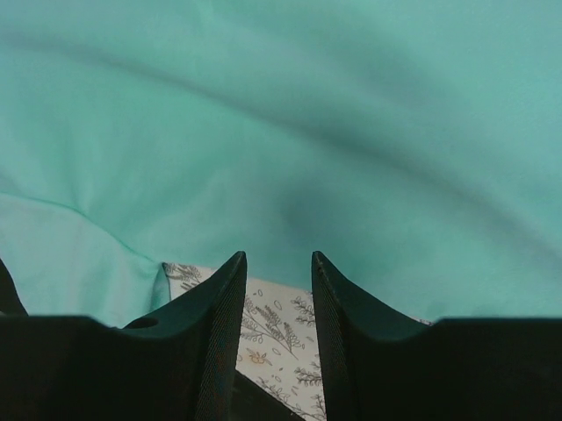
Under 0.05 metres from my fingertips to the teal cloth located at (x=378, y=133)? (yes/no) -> no
